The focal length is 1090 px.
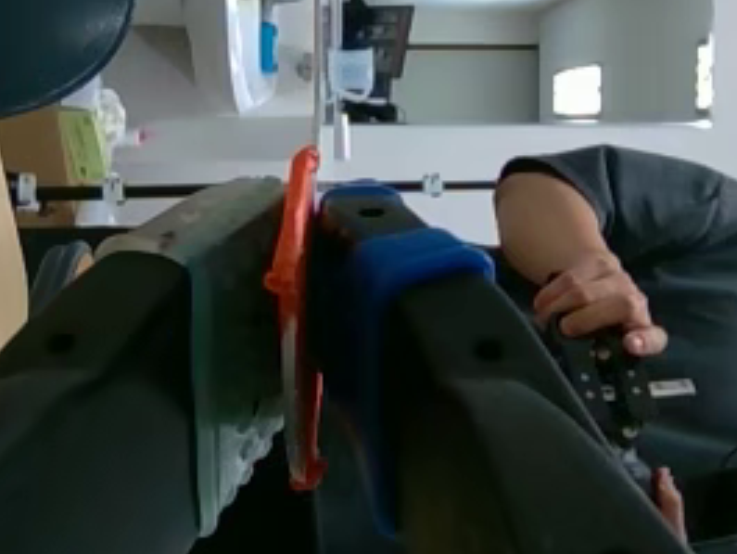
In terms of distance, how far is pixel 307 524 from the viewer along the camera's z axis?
40.15 inches

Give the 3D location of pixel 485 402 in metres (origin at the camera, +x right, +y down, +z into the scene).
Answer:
(0.009, 0.009, 0.083)

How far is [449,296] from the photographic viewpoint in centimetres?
10.1

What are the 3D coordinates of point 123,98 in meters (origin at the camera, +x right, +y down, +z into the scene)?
(-0.568, -0.417, 2.538)

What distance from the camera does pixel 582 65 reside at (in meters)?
3.086

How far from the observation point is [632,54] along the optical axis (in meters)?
3.013

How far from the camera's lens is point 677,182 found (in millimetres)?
1135

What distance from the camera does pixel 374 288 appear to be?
102mm

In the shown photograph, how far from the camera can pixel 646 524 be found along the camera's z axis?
2.83 inches

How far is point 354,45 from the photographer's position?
2.822 meters

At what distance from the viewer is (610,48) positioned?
3.064 m

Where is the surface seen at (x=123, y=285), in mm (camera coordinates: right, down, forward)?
(-22, 1, 100)
